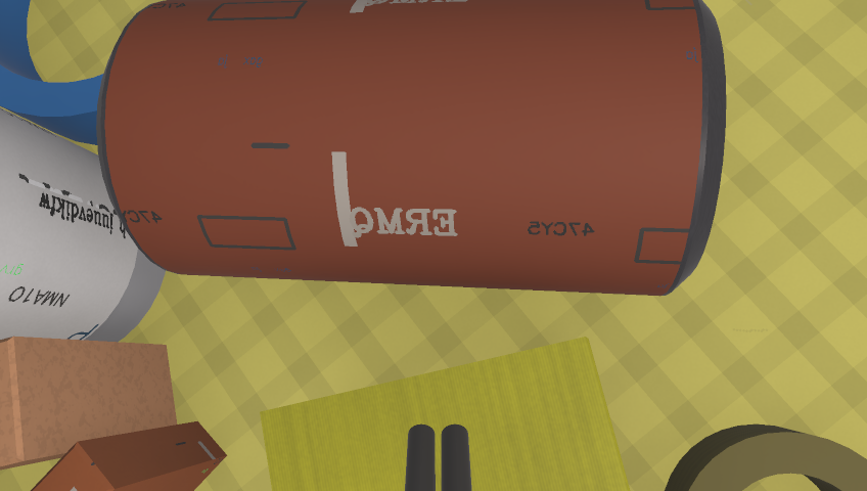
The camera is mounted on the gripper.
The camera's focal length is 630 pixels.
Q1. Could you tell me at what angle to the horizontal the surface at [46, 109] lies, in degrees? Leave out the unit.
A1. 0

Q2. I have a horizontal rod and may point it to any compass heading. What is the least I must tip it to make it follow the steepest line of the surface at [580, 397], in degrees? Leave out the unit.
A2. 0

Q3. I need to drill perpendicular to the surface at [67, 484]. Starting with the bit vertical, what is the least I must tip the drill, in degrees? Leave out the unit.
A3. 0

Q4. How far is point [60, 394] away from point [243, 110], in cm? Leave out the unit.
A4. 7.5

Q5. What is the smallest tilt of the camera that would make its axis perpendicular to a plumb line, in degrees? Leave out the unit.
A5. 76

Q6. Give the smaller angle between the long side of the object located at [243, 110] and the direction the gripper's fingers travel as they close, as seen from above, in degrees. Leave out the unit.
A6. 4

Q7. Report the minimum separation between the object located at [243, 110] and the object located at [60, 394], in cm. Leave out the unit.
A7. 2.5

